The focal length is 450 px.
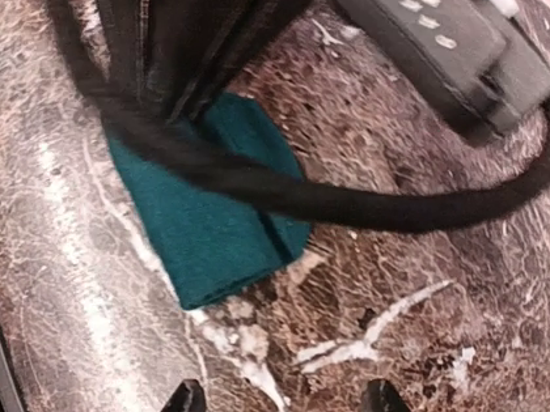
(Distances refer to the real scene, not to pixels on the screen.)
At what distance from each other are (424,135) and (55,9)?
0.191m

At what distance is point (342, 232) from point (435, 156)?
0.055 m

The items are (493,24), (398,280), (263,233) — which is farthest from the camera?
(398,280)

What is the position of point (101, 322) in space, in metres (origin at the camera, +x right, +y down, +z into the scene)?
(-0.068, 0.044, 0.161)

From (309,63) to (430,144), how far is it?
2.54 inches

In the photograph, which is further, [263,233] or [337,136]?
[337,136]

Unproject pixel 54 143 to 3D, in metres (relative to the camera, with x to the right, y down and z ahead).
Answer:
(-0.096, -0.029, 0.179)

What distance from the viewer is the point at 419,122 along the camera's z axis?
191 mm

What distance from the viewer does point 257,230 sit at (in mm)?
148

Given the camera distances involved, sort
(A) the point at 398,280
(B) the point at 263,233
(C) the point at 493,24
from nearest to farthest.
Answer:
(C) the point at 493,24 < (B) the point at 263,233 < (A) the point at 398,280

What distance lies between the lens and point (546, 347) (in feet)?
0.549

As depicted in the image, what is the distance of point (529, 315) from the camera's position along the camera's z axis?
6.72 inches

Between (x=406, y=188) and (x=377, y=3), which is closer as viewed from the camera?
(x=377, y=3)

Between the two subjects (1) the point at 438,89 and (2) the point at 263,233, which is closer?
(1) the point at 438,89

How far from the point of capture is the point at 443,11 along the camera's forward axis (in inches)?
2.99

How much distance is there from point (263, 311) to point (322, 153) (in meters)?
0.069

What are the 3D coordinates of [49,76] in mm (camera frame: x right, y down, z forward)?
(-106, -63, 189)

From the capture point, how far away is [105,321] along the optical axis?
161mm

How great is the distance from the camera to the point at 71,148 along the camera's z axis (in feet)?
0.588

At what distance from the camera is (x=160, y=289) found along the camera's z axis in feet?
0.544

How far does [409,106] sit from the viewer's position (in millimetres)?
193

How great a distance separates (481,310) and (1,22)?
0.896 feet

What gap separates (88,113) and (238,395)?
0.441ft
